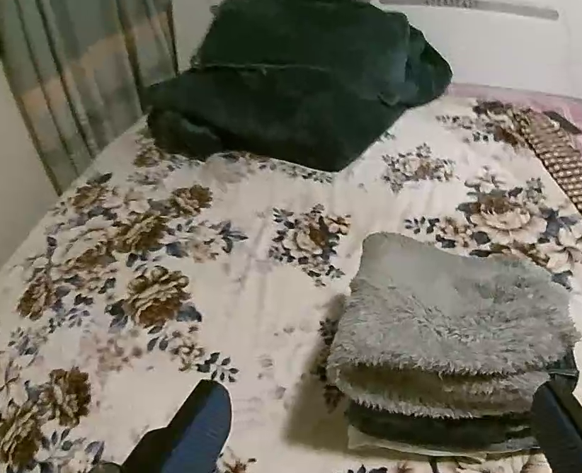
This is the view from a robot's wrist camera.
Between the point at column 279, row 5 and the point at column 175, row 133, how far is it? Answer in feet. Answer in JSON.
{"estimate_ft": 1.9}
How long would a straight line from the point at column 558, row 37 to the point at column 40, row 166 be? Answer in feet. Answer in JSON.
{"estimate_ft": 6.6}
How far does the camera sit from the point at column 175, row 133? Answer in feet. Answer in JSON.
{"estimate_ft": 4.3}
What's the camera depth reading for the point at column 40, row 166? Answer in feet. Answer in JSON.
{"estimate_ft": 4.7}
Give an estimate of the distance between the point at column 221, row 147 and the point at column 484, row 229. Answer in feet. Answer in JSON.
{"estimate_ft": 2.6}
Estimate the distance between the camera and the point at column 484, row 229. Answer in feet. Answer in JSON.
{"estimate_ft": 3.0}
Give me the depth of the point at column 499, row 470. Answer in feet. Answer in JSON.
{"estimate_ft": 1.7}
